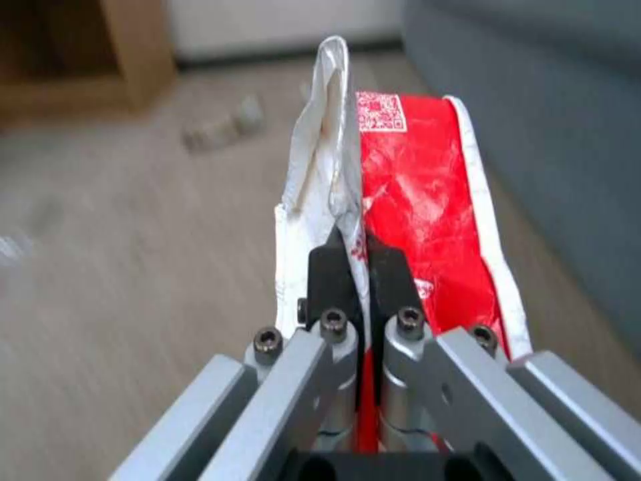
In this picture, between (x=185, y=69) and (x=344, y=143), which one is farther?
(x=185, y=69)

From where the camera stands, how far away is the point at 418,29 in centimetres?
100.4

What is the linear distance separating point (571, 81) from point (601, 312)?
19.0 centimetres

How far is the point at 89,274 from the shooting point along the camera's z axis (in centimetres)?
51.4

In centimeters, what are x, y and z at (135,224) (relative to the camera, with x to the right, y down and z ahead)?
(-35.1, -2.6, 61.1)

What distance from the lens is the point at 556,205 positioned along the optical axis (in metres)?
0.395

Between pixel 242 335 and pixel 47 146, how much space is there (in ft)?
2.753

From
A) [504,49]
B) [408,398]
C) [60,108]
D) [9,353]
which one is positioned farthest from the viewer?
[60,108]

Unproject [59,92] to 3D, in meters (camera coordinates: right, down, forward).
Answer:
(-0.753, -0.324, 0.927)

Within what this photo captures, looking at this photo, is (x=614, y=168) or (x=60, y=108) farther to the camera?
(x=60, y=108)

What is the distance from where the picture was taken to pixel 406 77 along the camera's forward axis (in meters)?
1.069

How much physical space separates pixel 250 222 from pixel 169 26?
82.1 centimetres

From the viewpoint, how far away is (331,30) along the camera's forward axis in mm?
1190

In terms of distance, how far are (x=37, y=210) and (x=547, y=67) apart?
0.909m

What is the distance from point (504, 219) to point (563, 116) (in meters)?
0.154

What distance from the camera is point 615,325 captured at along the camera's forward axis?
1.052 ft

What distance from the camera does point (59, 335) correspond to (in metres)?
0.427

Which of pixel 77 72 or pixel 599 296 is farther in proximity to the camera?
pixel 77 72

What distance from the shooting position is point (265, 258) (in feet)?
1.705

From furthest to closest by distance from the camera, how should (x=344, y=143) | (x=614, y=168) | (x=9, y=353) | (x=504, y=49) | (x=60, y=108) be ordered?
(x=60, y=108) → (x=504, y=49) → (x=9, y=353) → (x=614, y=168) → (x=344, y=143)

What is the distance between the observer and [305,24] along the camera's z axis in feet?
3.910

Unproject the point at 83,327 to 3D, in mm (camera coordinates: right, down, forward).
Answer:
(-320, 86, 435)

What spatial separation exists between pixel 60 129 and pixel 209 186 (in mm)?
597
